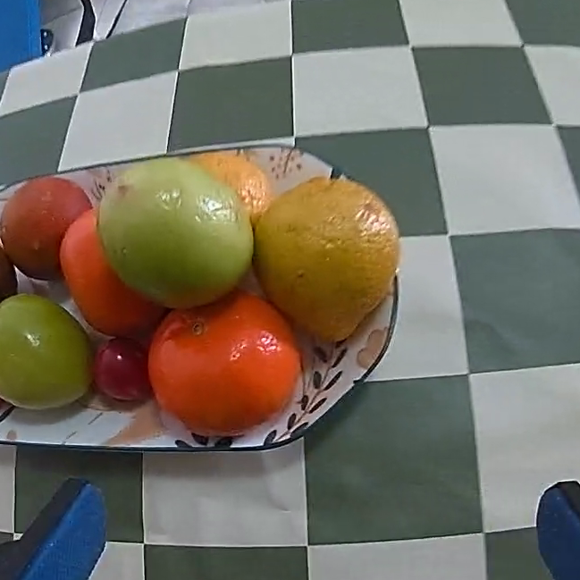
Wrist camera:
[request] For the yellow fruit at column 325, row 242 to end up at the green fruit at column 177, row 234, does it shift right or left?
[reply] Left
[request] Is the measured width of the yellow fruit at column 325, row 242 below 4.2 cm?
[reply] No
